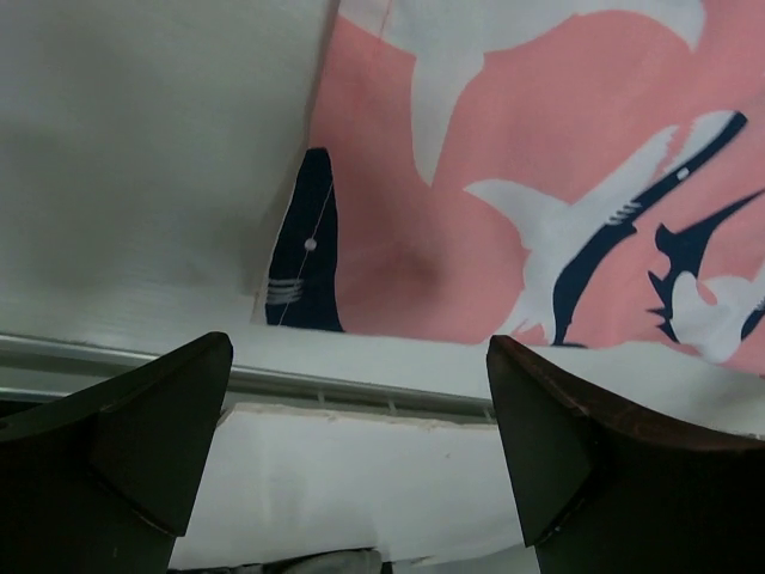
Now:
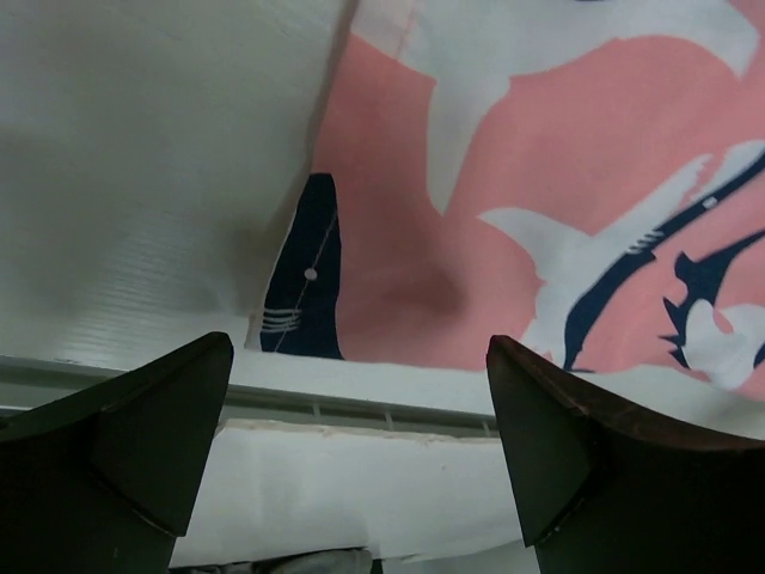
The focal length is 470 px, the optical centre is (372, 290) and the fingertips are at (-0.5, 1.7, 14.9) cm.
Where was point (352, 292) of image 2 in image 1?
[349, 265]
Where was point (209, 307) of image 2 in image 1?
[217, 283]
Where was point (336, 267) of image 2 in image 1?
[333, 239]
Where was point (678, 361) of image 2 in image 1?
[667, 335]
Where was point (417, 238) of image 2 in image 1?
[408, 211]
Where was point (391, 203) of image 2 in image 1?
[382, 177]
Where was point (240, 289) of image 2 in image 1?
[245, 268]
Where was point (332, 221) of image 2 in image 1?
[329, 192]
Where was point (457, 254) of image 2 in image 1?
[446, 226]
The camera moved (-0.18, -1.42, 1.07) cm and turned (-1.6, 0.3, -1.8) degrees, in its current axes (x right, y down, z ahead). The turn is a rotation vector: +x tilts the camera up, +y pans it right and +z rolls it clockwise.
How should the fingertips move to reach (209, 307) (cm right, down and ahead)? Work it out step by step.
In image 1: (217, 283)
Lens distortion: small
Without the rotation = (217, 283) rotated by (1.6, -0.3, 1.8) degrees = (215, 265)
Parallax in y = 265 - 307 = -42 px
Pixels from centre = 265 - 290 = -25 px
Depth = (focal length * move down - pixels from centre * move ahead) / parallax = (470 * (-1.42) - (-25) * 1.07) / (-42) = (-667.4 - (-26.75)) / (-42) = -640.65 / (-42) = 15.3 cm
Right of the camera = (x - centre x) * depth / focal length = (209 - 372) * 15.3 / 470 = -5.3 cm
Down from the camera = (y - centre y) * depth / focal length = (307 - 290) * 15.3 / 470 = 0.6 cm
From the fingertips = (right, down, depth) - fingertips = (-5.3, 0.6, 15.3) - (-0.5, 1.7, 14.9) = (-4.8, -1.1, 0.4) cm
If I closed now, would that point be between the fingertips? maybe
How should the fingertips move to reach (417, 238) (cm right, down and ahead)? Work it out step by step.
In image 1: (408, 211)
Lens distortion: small
Without the rotation = (408, 211) rotated by (1.6, -0.3, 1.8) degrees = (408, 199)
Parallax in y = 199 - 238 = -39 px
Pixels from centre = 199 - 290 = -91 px
Depth = (focal length * move down - pixels from centre * move ahead) / parallax = (470 * (-1.42) - (-91) * 1.07) / (-39) = (-667.4 - (-97.37)) / (-39) = -570.03 / (-39) = 14.6 cm
Right of the camera = (x - centre x) * depth / focal length = (417 - 372) * 14.6 / 470 = 1.4 cm
Down from the camera = (y - centre y) * depth / focal length = (238 - 290) * 14.6 / 470 = -1.6 cm
From the fingertips = (right, down, depth) - fingertips = (1.4, -1.6, 14.6) - (-0.5, 1.7, 14.9) = (1.9, -3.3, -0.3) cm
If I closed now, would that point be between the fingertips? no
